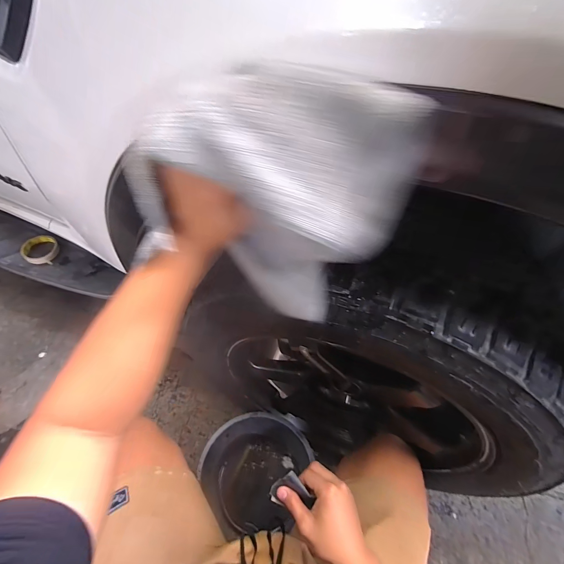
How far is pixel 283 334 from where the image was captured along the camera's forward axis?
1.722 feet

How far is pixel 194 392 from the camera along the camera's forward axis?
102.7 centimetres

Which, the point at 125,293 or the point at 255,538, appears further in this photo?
the point at 255,538

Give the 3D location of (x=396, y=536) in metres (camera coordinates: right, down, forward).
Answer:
(0.196, 0.434, 0.521)

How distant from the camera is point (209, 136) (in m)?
0.232

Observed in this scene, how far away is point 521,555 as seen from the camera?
2.538 feet

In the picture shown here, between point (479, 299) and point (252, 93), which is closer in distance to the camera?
point (252, 93)

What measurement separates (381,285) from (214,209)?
21.3 centimetres

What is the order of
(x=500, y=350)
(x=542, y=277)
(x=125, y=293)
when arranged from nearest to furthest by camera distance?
(x=125, y=293)
(x=500, y=350)
(x=542, y=277)

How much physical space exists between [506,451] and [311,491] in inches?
12.06

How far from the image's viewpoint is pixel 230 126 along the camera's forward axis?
0.230 metres

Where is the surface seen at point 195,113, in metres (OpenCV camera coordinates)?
(-0.066, -0.128, 0.232)

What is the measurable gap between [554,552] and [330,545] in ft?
2.644

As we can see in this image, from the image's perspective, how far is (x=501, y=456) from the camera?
1.611ft

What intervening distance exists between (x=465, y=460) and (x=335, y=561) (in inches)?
13.07

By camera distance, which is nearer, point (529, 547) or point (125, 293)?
point (125, 293)

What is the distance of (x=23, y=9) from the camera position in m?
0.298

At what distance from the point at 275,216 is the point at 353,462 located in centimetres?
57.9

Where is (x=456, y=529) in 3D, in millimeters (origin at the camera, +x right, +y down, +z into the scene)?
(457, 650, 805)

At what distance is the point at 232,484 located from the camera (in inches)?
32.70

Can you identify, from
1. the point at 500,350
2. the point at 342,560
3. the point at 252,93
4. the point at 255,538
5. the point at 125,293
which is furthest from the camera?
the point at 255,538

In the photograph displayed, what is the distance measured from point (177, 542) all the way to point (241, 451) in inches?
13.85

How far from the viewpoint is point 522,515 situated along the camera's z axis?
83.4 cm
